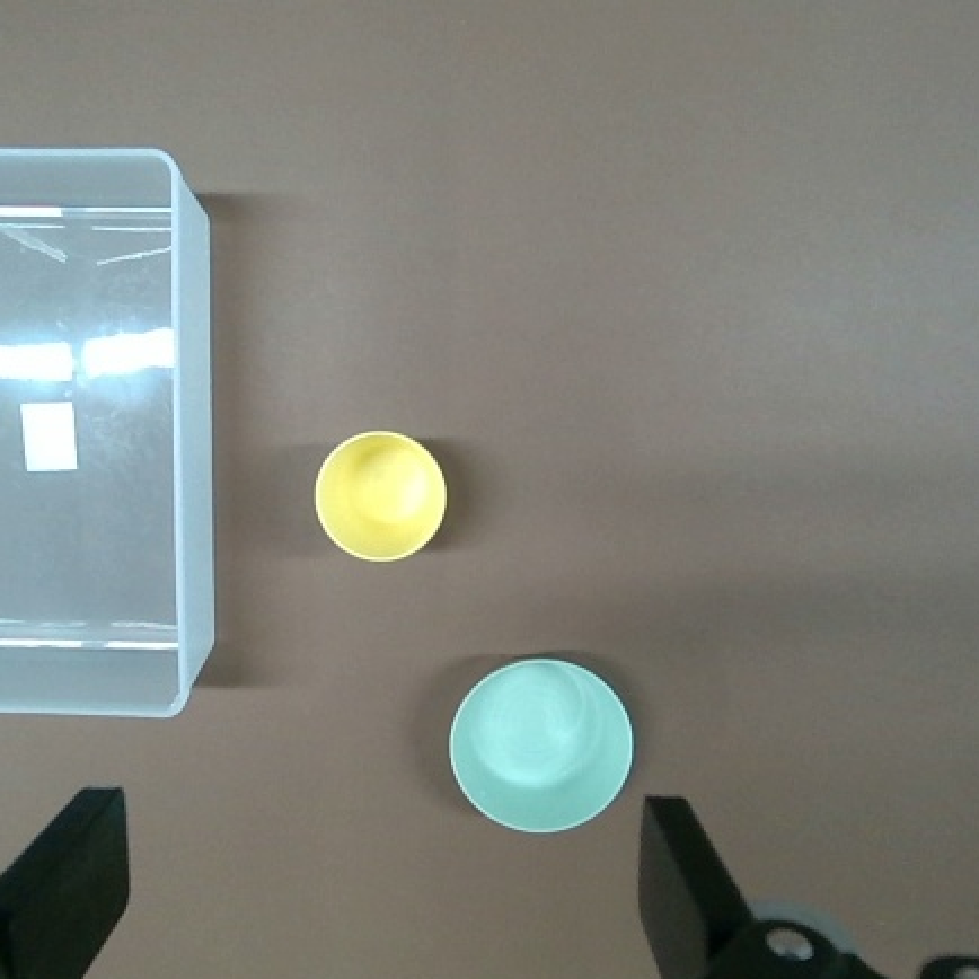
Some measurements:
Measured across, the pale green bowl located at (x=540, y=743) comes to 4.7 inches.
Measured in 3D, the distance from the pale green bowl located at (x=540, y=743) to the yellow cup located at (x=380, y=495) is 8.2 inches.
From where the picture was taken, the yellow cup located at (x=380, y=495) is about 23.4 inches away.
